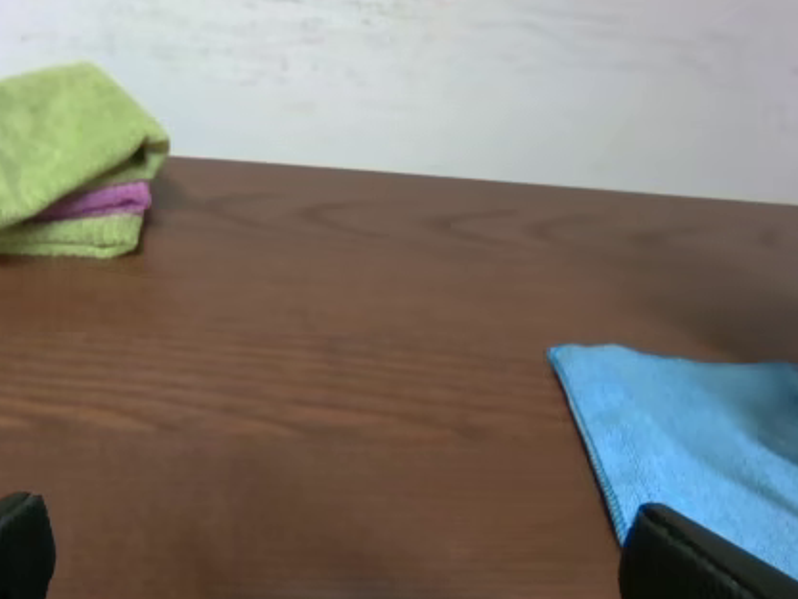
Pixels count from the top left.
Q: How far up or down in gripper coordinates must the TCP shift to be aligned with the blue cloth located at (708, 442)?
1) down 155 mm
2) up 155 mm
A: 1) down 155 mm
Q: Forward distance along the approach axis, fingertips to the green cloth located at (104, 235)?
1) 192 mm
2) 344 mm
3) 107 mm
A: 2) 344 mm
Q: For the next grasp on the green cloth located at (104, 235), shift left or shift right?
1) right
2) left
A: 2) left
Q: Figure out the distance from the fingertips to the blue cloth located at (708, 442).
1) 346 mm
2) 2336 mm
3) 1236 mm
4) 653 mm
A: 1) 346 mm
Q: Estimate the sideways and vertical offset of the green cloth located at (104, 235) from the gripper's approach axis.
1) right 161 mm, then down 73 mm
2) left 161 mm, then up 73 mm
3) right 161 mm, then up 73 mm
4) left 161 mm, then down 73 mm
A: 4) left 161 mm, then down 73 mm
